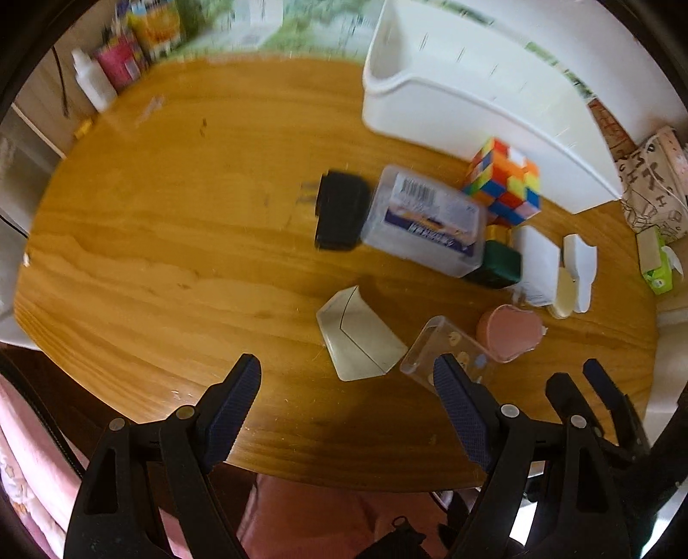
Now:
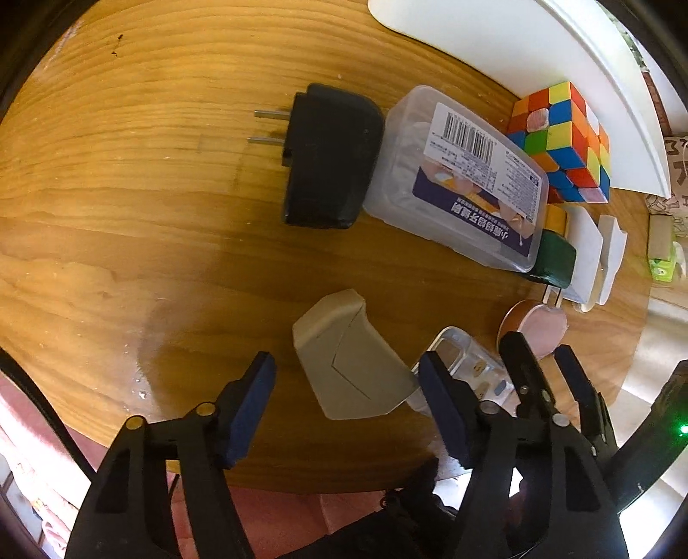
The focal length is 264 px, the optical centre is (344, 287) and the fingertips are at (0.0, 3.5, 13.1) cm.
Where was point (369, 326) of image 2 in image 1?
[364, 303]
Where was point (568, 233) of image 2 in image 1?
[512, 243]
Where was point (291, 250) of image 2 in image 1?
[319, 265]
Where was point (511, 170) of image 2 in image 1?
[450, 204]
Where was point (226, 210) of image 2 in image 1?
[281, 240]
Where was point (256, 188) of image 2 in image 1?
[300, 228]
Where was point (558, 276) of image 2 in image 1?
[506, 271]
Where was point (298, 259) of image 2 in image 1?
[323, 271]
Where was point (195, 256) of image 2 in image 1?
[256, 266]
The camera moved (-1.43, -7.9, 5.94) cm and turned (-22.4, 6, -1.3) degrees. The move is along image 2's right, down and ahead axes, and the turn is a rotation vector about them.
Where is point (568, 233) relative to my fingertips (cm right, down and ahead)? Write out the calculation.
In image 1: (512, 243)
Lens distortion: too large to triangulate
Depth ≈ 13.8 cm
Right of the camera ≈ 16.4 cm
Down from the camera ≈ -4.0 cm
From the fingertips = (right, down, depth) - fingertips = (16.4, -4.0, 13.8) - (0.0, 3.5, 13.1) = (16.4, -7.5, 0.7) cm
Between the fingers? no
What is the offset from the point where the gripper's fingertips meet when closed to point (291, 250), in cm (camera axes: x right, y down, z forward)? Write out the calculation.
In image 1: (319, 265)
Lens distortion: small
With the camera's turn undone = (319, 265) rotated by (22.4, -6, 1.3) degrees = (287, 149)
Shift in y = 149 - 250 = -101 px
Pixels from centre = 149 - 287 = -138 px
Depth = (focal length × move down - pixels from centre × move ahead) / shift = (264 × (-7.9) - (-138) × 5.94) / (-101) = (-2085.6 - (-819.72)) / (-101) = -1265.88 / (-101) = 12.5 cm
Right of the camera = (x - centre x) × depth / focal length = (291 - 344) × 12.5 / 264 = -2.5 cm
Down from the camera = (y - centre y) × depth / focal length = (250 - 287) × 12.5 / 264 = -1.8 cm
From the fingertips = (right, down, depth) - fingertips = (-2.5, -1.8, 12.5) - (0.0, 3.5, 13.1) = (-2.5, -5.3, -0.6) cm
Between the fingers? no
